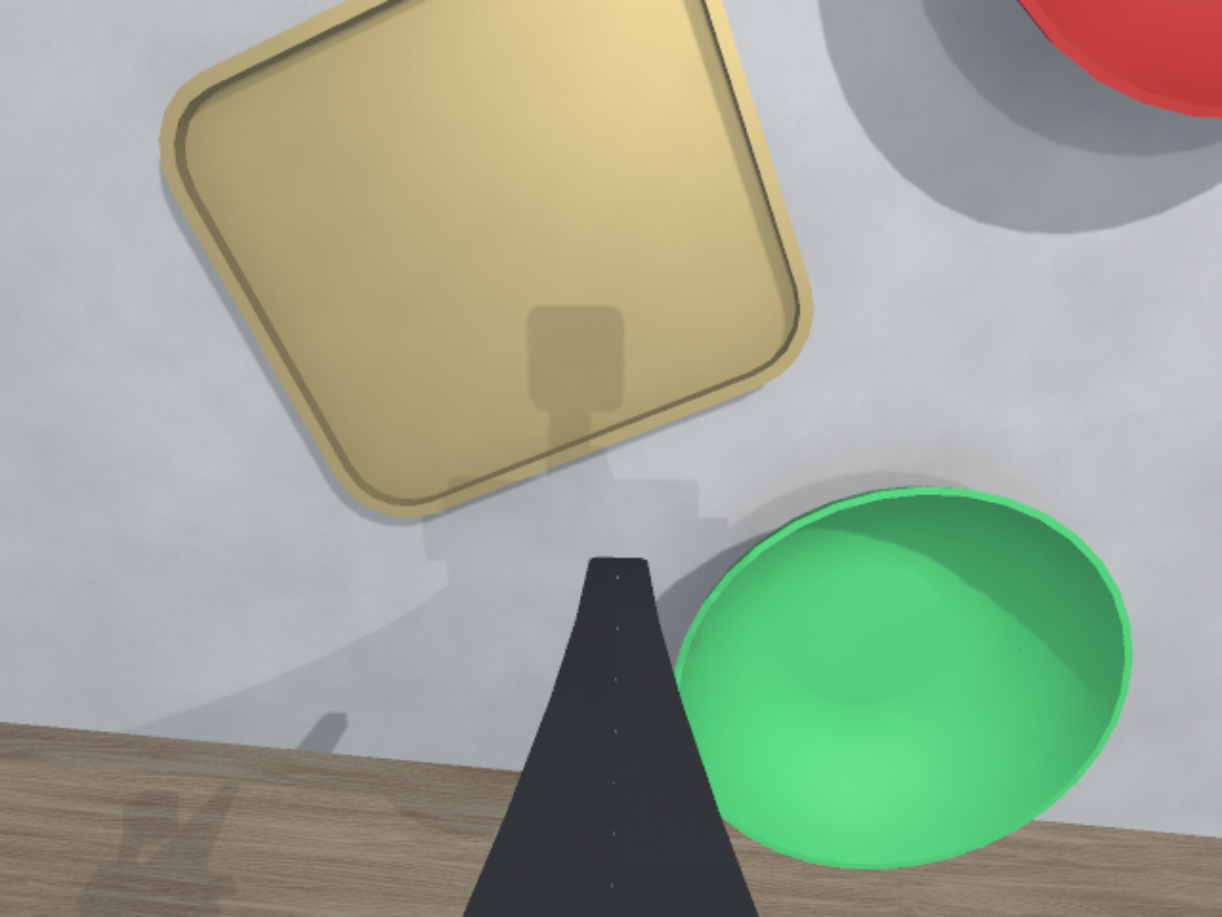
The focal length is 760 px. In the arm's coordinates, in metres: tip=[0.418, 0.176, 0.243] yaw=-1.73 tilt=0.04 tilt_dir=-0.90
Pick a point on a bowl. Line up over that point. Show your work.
Bowl: pixel (904, 677)
Where the gripper would land: (610, 331)
Gap right in the picture ≈ 0.135 m
Gap up in the picture ≈ -0.158 m
Picture right, in the arm's axes = (cos(yaw), sin(yaw)) = (cos(-1.73), sin(-1.73)) = (-0.159, -0.987)
Picture up, in the arm's axes = (-sin(yaw), cos(yaw)) = (0.987, -0.159)
Move = gap right × picture right + gap up × picture up = 0.135 × (-0.159, -0.987) + (-0.158) × (0.987, -0.159) = (-0.177, -0.108) m
New position = tip + move = (0.418, 0.176) + (-0.177, -0.108) = (0.241, 0.068) m
Length of the move = √((-0.177)² + (-0.108)²) = 0.207 m
Lined up before moving (within 0.02 m)? 0.207 ≥ 0.02, so no
